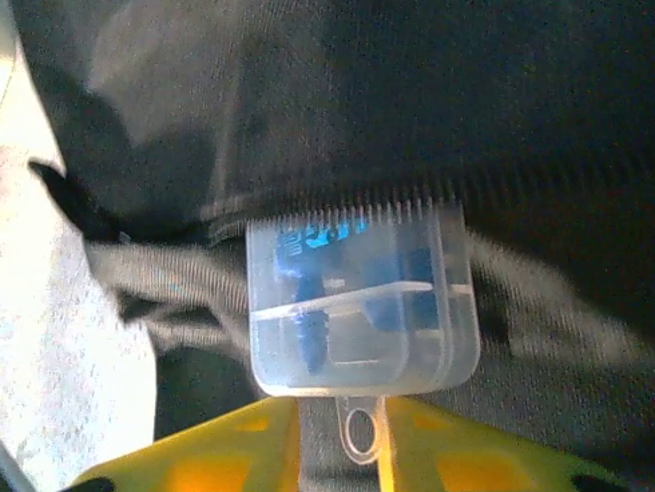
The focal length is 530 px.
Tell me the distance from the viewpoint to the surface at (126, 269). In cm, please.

Maybe 17.3 centimetres.

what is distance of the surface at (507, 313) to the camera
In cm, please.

Around 9.9 centimetres.

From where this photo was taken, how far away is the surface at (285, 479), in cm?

I'd say 7.1 centimetres.

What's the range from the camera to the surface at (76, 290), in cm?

Maybe 35.5 centimetres.

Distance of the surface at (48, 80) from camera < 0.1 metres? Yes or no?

No.

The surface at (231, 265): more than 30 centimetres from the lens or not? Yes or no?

No.

